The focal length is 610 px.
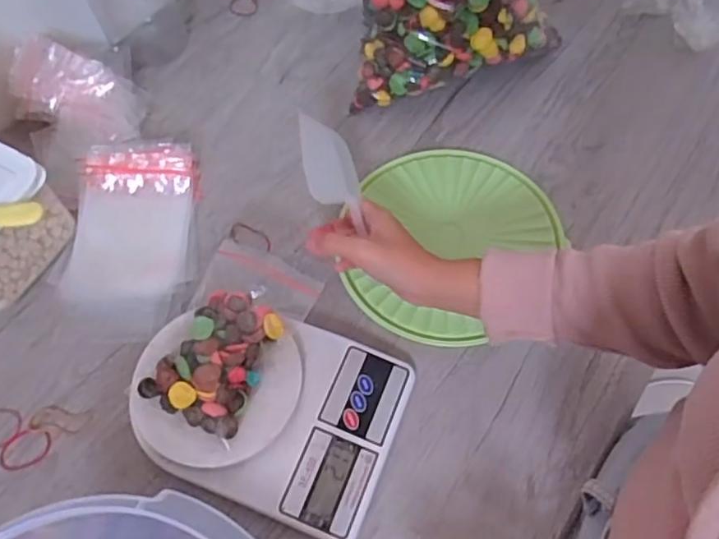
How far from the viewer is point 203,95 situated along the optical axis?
688 mm

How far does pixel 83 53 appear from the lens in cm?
66.6

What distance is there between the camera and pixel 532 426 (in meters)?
0.491

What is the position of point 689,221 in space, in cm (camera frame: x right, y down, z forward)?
(32.2, -4.7, 58.7)

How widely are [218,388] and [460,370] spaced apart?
202 mm

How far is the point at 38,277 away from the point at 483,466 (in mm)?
442

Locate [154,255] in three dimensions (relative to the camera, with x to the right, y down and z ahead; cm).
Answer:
(-19.4, -1.3, 58.2)

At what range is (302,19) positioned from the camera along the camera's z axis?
2.373 feet

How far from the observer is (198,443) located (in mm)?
459

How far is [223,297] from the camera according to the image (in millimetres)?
495

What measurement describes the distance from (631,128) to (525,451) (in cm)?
37.4

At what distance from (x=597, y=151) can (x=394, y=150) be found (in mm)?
211

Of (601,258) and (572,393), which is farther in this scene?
(572,393)

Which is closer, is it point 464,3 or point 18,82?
point 464,3

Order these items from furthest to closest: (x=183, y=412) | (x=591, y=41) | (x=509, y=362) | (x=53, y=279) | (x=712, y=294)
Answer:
1. (x=591, y=41)
2. (x=53, y=279)
3. (x=509, y=362)
4. (x=183, y=412)
5. (x=712, y=294)

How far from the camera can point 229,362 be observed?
47.0cm

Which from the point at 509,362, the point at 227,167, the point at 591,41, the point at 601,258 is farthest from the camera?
the point at 591,41

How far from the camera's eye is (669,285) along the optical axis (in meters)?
0.382

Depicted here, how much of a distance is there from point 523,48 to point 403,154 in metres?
0.164

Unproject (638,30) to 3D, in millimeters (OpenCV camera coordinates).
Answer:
(331, -284, 716)

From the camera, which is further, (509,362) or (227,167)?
(227,167)

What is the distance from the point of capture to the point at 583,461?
48.1 centimetres

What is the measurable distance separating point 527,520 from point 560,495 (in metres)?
0.033
